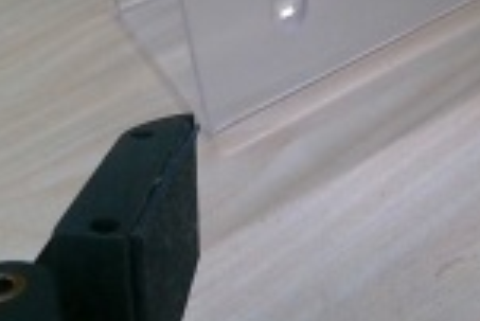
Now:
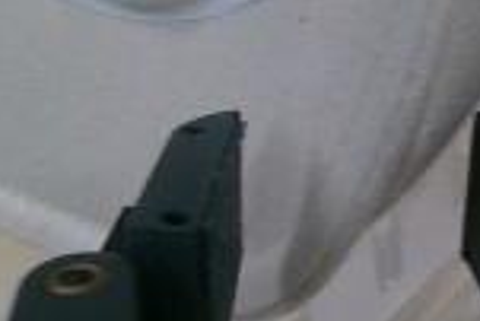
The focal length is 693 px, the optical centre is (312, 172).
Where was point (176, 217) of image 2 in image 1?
on the gripper
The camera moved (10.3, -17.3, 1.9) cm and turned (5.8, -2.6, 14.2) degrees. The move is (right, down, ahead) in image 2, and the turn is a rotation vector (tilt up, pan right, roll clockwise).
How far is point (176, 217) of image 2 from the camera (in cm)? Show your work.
Same point in image 1: it moves with the camera, so can't triangulate
Estimated depth ≈ 8.2 cm
